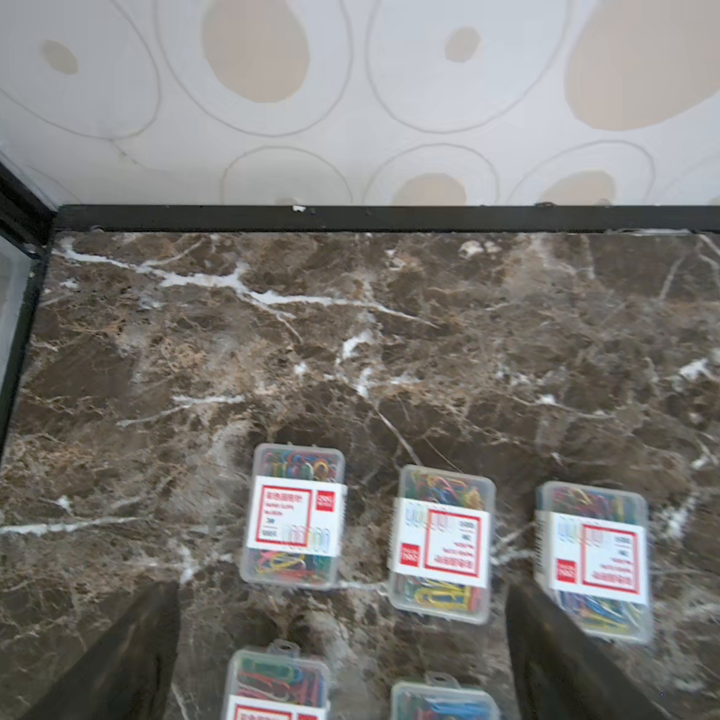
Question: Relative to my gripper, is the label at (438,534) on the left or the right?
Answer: Right.

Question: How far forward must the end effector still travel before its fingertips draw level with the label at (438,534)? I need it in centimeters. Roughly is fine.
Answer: 10 centimeters.

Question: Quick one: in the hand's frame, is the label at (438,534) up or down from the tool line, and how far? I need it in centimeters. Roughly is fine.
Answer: Down 8 centimeters.

